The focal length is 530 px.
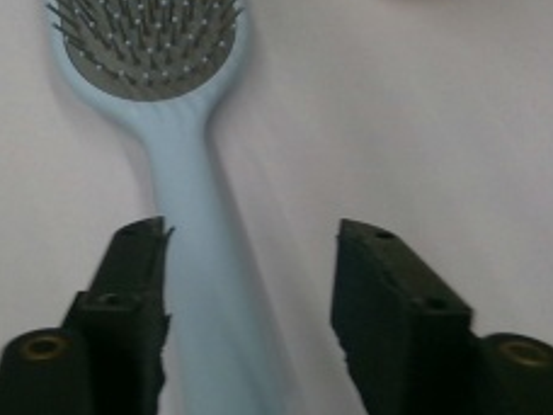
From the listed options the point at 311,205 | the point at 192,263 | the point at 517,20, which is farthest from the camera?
the point at 517,20

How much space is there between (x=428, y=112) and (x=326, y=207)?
0.056 metres

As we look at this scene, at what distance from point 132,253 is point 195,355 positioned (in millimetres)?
94

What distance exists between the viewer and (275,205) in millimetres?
196

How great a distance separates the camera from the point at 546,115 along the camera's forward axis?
223mm

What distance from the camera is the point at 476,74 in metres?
0.223

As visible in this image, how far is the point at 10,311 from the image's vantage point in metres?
0.171

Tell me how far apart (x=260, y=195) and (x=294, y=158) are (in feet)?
0.064

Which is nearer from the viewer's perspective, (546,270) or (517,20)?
(546,270)

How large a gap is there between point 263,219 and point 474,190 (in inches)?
3.15

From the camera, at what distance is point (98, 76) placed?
0.179 m

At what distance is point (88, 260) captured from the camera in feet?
0.591

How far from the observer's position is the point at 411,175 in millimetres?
207

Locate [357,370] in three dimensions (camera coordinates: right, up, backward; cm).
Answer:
(1.3, -2.7, -9.0)

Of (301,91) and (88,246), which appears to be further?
(301,91)

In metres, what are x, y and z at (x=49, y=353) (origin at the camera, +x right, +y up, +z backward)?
(-0.029, -0.019, -0.064)

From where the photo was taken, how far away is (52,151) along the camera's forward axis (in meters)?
0.188

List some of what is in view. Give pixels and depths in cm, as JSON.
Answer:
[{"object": "hairbrush", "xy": [170, 112], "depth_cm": 18.4}]
